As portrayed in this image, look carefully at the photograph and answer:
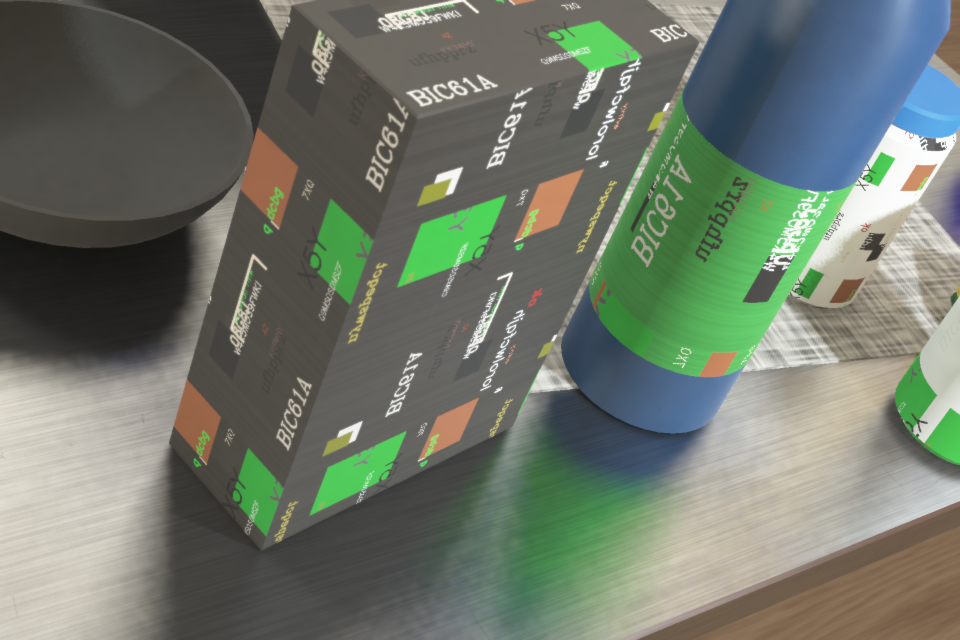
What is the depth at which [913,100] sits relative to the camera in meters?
0.787

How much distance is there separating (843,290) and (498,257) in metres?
0.337

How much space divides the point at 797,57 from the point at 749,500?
0.746ft

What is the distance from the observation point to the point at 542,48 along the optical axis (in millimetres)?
537

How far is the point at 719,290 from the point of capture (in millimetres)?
688

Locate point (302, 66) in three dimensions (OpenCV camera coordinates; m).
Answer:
(-0.060, -0.085, 0.511)

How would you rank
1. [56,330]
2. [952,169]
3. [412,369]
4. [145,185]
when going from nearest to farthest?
[412,369] < [56,330] < [145,185] < [952,169]

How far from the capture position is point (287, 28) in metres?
0.511

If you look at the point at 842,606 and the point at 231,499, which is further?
the point at 842,606

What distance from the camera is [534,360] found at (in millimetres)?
682

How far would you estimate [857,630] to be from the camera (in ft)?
5.542

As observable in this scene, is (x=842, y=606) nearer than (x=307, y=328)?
No

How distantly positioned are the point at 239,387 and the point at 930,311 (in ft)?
1.584

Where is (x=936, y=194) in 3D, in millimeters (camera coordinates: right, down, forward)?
(307, -84, 1023)

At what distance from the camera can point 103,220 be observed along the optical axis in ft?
2.159

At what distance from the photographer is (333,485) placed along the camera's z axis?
2.040ft

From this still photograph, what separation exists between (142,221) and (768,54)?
0.913ft

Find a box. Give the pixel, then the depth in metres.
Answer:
(411,238), 0.529 metres
